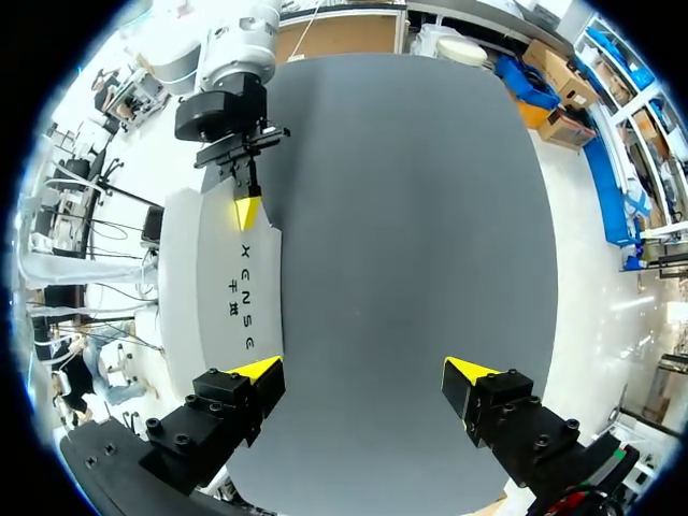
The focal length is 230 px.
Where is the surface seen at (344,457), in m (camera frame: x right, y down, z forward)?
(-0.029, 0.334, 0.315)

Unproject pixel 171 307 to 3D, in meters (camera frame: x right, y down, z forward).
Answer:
(-0.160, 0.028, 0.141)

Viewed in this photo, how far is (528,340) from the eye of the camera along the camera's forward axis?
1.022 feet

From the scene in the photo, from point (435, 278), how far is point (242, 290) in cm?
26.5

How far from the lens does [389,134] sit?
0.342 meters

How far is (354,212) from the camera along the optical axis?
0.337 m

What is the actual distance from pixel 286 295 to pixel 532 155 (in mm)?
562

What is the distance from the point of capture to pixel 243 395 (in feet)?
0.203

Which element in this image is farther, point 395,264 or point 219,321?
point 395,264

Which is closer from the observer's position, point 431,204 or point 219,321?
point 219,321

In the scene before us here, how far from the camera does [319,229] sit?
33.8cm

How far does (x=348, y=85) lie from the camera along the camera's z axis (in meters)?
0.354

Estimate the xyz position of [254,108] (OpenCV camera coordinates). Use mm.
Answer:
(-114, -179, 174)

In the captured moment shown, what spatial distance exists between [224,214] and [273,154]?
220mm

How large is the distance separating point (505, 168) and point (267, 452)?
2.373ft

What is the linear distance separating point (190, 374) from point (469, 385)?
0.717ft

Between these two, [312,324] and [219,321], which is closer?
[219,321]

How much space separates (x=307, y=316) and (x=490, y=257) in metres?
0.304

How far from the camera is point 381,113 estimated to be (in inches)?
13.62

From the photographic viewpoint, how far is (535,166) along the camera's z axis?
327 mm

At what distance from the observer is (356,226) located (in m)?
0.335
